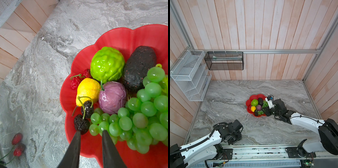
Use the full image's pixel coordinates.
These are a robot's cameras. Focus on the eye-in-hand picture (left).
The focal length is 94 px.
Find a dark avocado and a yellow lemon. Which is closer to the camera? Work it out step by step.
Dark avocado: at (139, 65), depth ≈ 15.4 cm
Yellow lemon: at (88, 88), depth ≈ 18.6 cm
Comparison: 15.4 < 18.6
Closer: dark avocado
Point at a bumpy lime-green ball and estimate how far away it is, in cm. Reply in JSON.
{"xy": [107, 64], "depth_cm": 16.6}
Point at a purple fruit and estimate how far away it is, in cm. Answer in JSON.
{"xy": [112, 97], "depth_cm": 15.6}
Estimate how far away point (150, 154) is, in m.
0.126
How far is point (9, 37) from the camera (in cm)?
50.9
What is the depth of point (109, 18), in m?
0.316
